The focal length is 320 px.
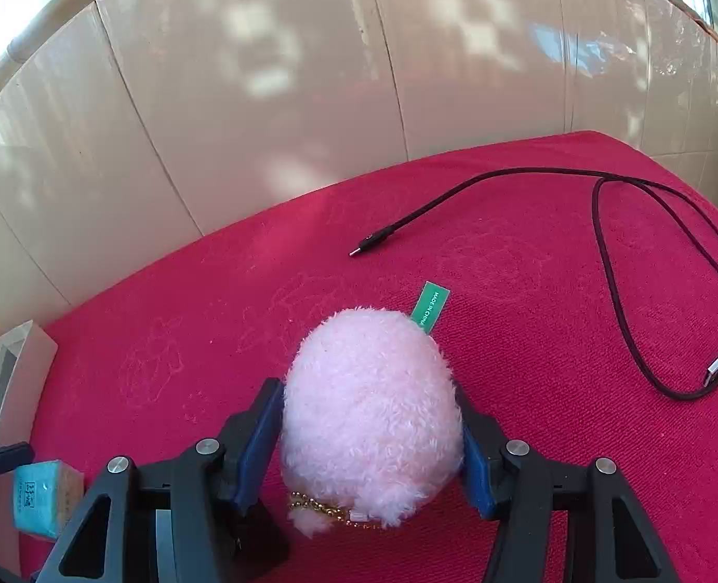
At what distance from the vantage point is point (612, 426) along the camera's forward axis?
0.297 ft

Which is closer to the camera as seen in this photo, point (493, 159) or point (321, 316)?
point (321, 316)

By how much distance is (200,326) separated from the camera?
183 millimetres

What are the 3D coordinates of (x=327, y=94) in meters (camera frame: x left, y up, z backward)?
(0.024, 0.153, -0.214)

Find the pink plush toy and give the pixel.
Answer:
(368, 385)

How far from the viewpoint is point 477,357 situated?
13.0cm

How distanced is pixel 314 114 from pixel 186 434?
0.766ft

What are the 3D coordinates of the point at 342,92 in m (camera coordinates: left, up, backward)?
(0.013, 0.156, -0.215)

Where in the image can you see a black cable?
[707, 258]

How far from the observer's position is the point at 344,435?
7.7cm

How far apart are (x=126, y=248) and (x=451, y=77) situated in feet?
1.077

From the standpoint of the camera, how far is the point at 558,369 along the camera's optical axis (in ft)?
0.378

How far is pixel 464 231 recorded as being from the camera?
0.186 metres

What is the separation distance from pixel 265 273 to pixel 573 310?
0.593ft

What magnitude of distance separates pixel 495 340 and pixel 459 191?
4.96 inches

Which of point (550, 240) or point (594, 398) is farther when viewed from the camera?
point (550, 240)

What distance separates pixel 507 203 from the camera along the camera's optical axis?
197 mm

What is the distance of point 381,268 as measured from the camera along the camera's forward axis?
0.590 feet

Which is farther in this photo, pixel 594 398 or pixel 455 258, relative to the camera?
pixel 455 258
